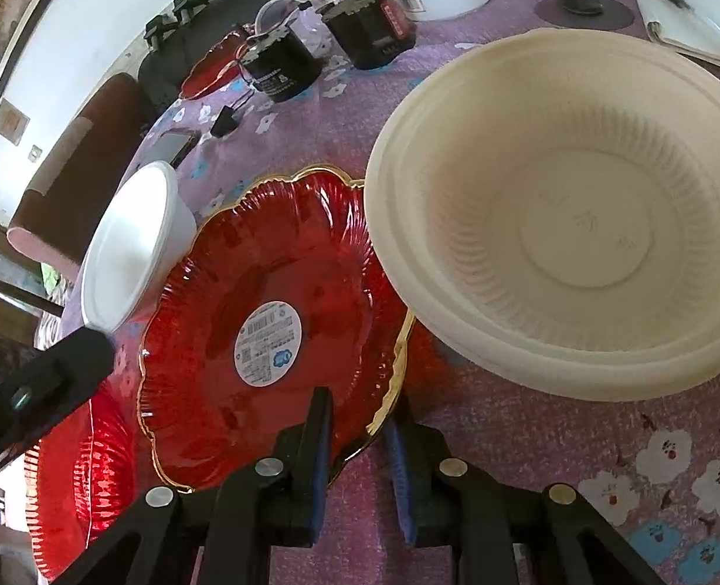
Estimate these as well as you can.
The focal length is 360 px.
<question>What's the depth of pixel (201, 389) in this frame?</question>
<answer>About 17.5 centimeters</answer>
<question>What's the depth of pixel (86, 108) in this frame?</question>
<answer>About 111.3 centimeters</answer>
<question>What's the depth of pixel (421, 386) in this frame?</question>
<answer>About 12.8 centimeters</answer>
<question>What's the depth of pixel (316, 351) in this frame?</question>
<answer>About 15.5 centimeters</answer>
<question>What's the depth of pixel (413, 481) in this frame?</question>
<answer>About 7.4 centimeters</answer>
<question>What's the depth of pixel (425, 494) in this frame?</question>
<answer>About 7.0 centimeters</answer>
